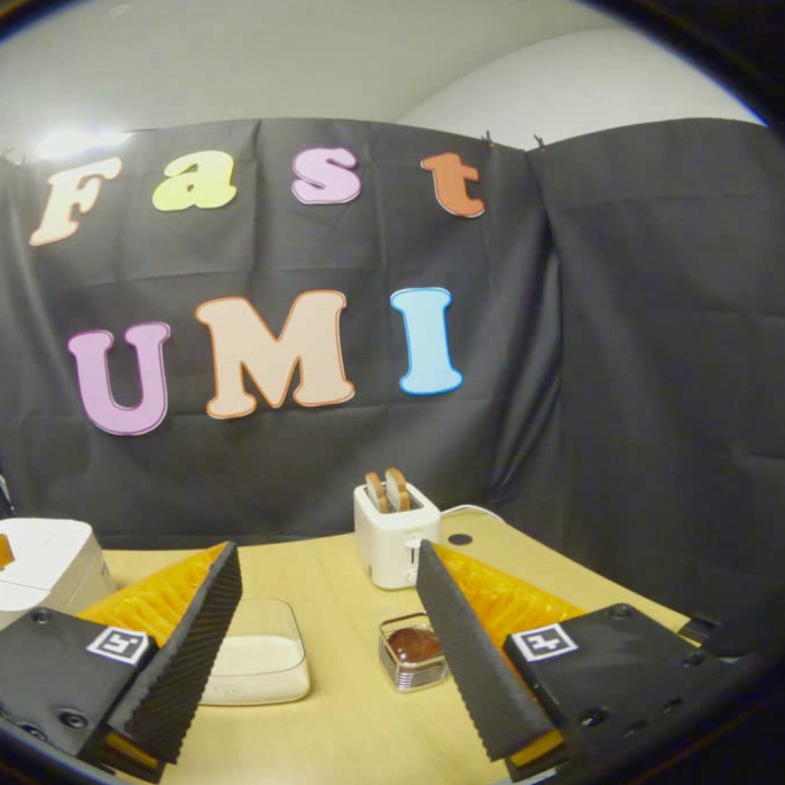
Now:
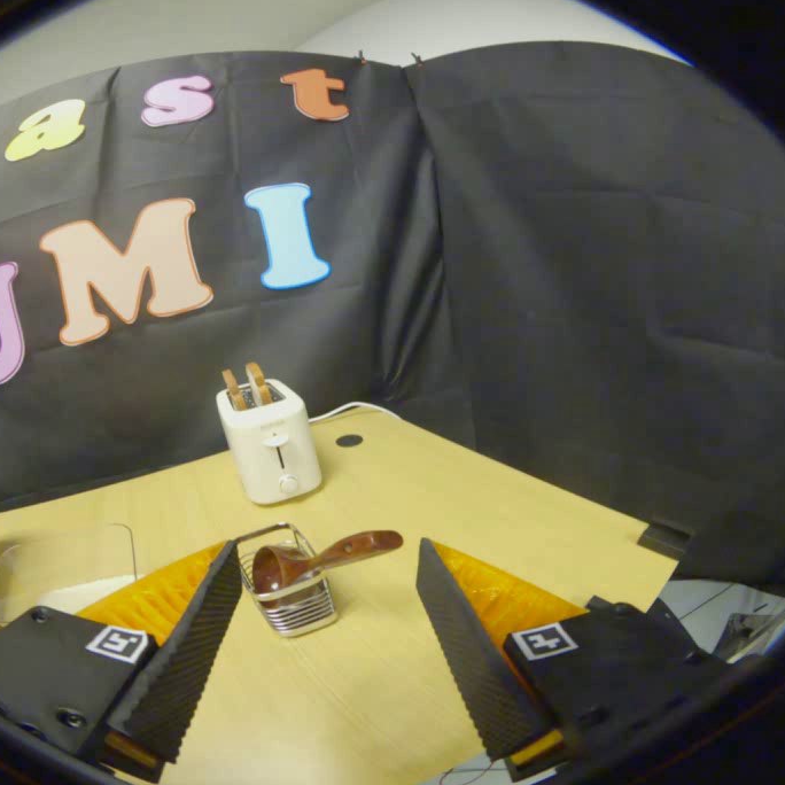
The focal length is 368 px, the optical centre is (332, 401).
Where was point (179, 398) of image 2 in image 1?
[308, 480]
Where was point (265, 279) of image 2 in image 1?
[404, 383]
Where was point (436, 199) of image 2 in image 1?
[559, 308]
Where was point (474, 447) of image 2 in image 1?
[559, 546]
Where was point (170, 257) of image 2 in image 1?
[320, 350]
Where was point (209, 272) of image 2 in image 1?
[353, 369]
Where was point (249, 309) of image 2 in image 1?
[385, 408]
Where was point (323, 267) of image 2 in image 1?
[456, 378]
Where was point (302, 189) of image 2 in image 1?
[443, 295]
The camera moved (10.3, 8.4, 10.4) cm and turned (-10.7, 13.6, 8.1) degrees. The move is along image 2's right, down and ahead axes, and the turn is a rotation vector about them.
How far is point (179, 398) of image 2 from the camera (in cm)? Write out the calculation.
Match in image 1: (308, 480)
Lens distortion: too large to triangulate
Depth ≈ 80.3 cm
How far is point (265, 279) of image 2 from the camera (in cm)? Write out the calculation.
Match in image 1: (404, 383)
Lens distortion: too large to triangulate
Depth ≈ 81.5 cm
